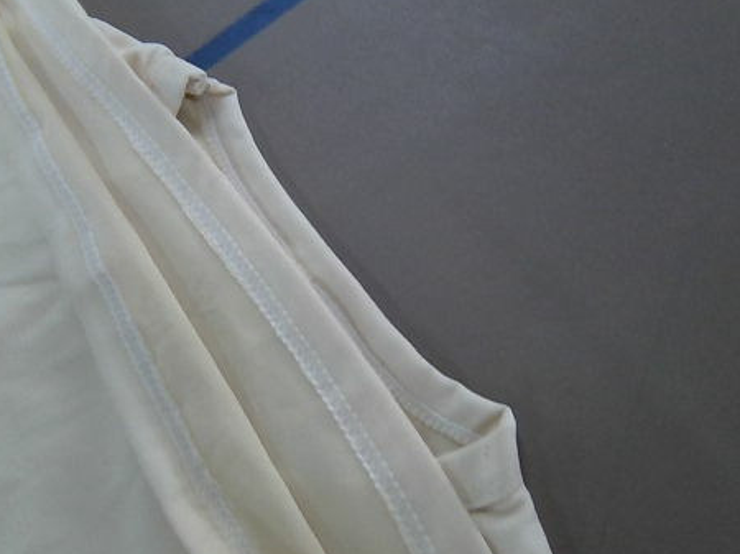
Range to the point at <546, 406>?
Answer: 8.9 in
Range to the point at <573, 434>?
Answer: 8.8 in
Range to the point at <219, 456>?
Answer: 8.4 in
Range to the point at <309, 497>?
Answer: 8.2 in
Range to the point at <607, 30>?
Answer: 9.9 in
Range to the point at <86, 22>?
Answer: 10.2 in
